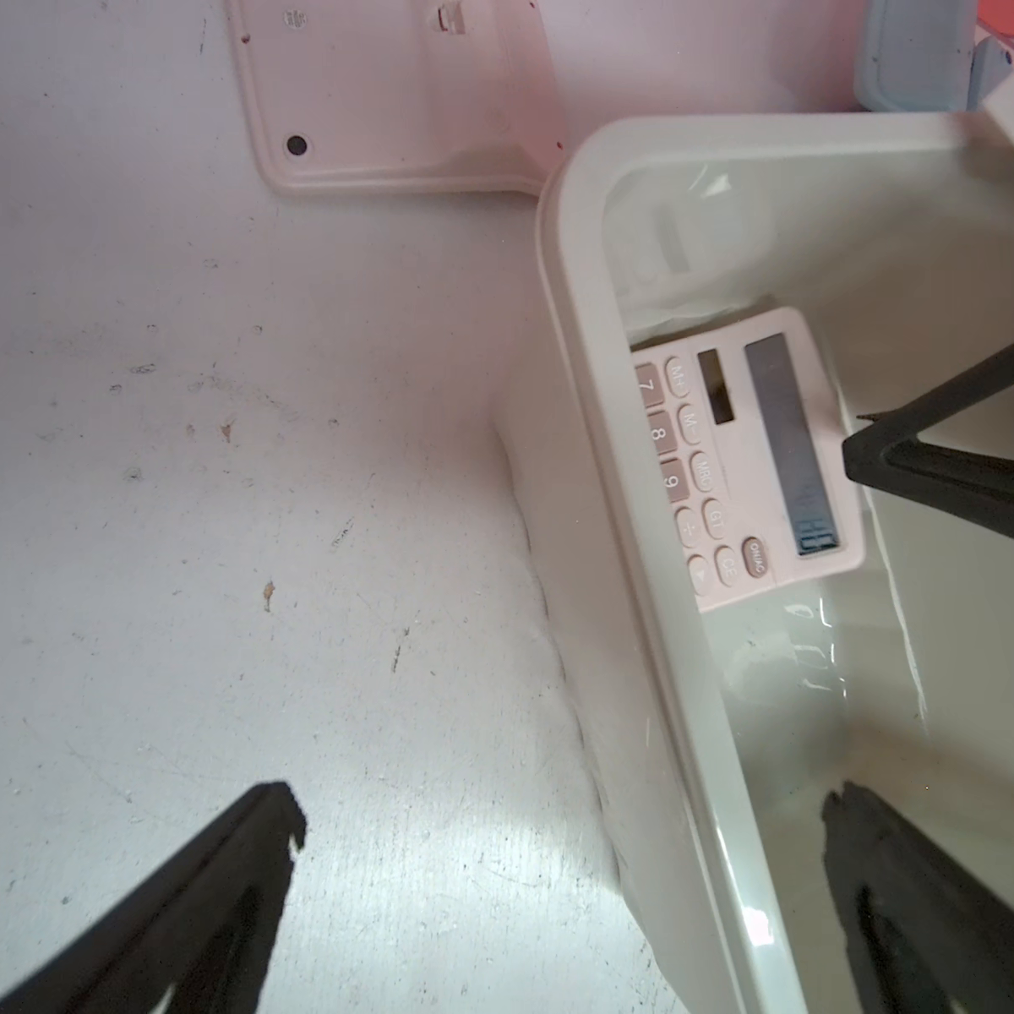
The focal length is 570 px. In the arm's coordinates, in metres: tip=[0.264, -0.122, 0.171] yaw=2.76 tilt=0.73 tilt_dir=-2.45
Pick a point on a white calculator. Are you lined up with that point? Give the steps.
White calculator: pixel (740, 399)
Spot straight below the gripper: (408, 682)
Error right in the image ≈ 0.133 m
Error up in the image ≈ 0.115 m
Image right, in the arm's axes = (cos(yaw), sin(yaw)) = (cos(2.76), sin(2.76)) = (-0.928, 0.372)
Image up, in the arm's axes = (-sin(yaw), cos(yaw)) = (-0.372, -0.928)
Move = error right * image right + error up * image up = 0.133 * (-0.928, 0.372) + 0.115 * (-0.372, -0.928) = (-0.166, -0.057) m
Target = tip + move = (0.264, -0.122) + (-0.166, -0.057) = (0.098, -0.179) m
Distance to move = sqrt((-0.166)^2 + (-0.057)^2) = 0.176 m
Lined up (within 0.02 m)? 0.176 >= 0.02, so no
